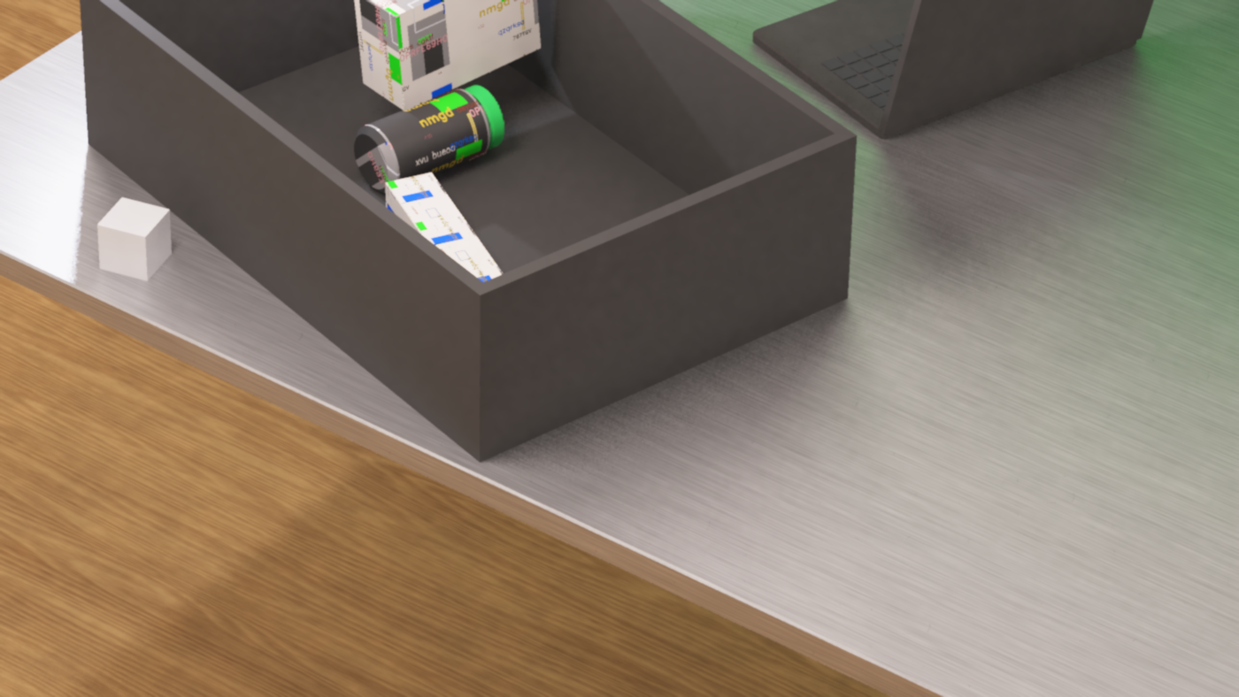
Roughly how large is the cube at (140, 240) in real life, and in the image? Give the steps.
True size ≈ 7.0 cm
Endpoints: (97, 229), (171, 248)
Apparent size = √((171 - 97)² + (248 - 229)²) = 76 px
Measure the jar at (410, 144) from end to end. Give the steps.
True size ≈ 13.9 cm
Endpoints: (357, 166), (500, 110)
Apparent size = √((500 - 357)² + (166 - 110)²) = 154 px
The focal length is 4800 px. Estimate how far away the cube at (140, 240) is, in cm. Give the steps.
Distance from the camera = focal length × true size / apparent size = 4800 × 7.0 / 76 = 442.1 cm
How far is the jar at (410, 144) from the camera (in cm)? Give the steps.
Distance from the camera = focal length × true size / apparent size = 4800 × 13.9 / 154 = 433.2 cm
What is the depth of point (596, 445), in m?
4.012
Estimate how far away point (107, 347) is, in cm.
536.6
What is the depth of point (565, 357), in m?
3.994
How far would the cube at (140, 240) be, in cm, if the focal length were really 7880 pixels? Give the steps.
Distance from the camera = focal length × true size / apparent size = 7880 × 7.0 / 76 = 725.8 cm
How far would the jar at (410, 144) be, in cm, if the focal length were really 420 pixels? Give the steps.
Distance from the camera = focal length × true size / apparent size = 420 × 13.9 / 154 = 37.9 cm
